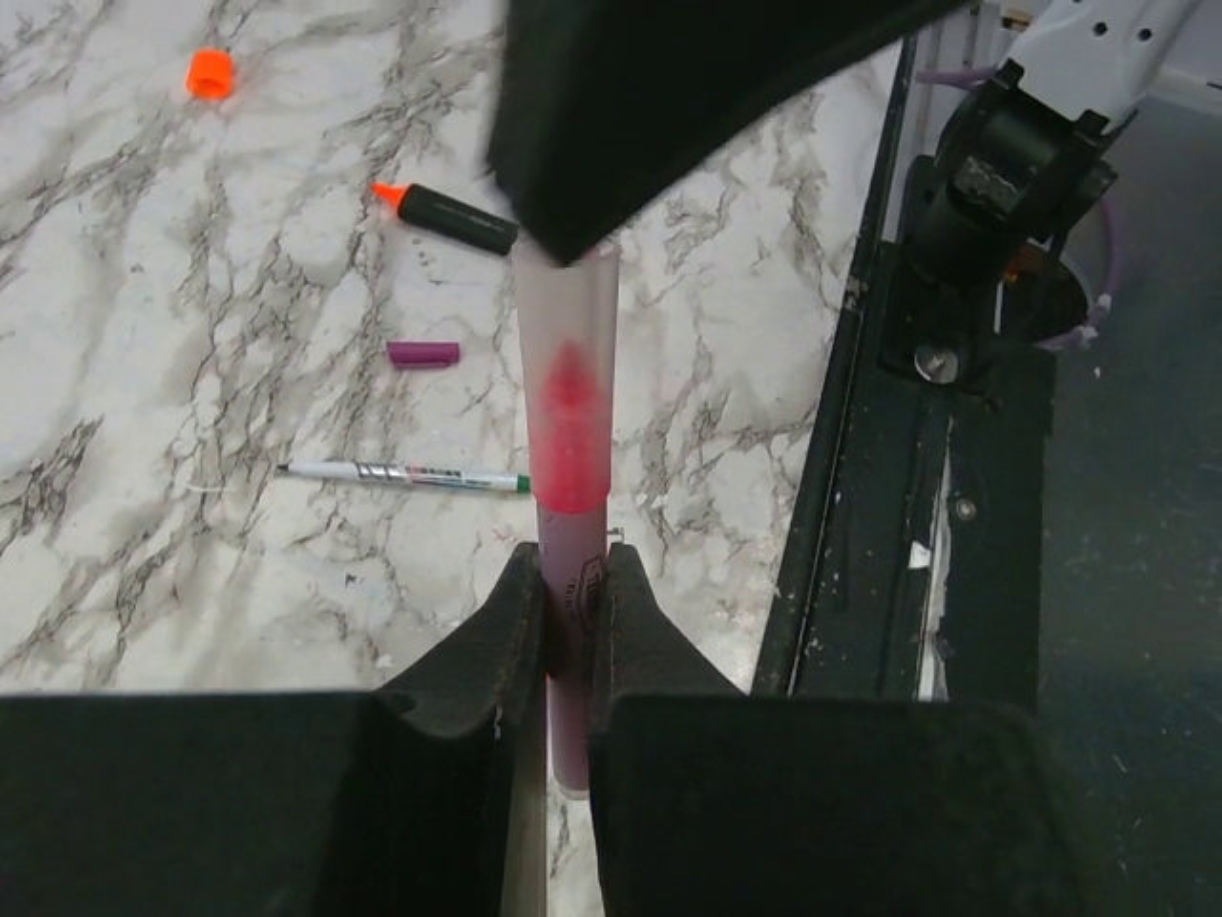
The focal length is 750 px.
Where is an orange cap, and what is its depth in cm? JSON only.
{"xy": [210, 77], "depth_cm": 50.9}
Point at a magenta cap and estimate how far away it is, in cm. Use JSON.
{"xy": [409, 354], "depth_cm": 43.3}
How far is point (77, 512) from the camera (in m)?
0.381
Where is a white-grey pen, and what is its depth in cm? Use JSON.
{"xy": [363, 472], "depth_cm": 40.0}
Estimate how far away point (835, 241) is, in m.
0.518
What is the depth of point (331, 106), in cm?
52.6
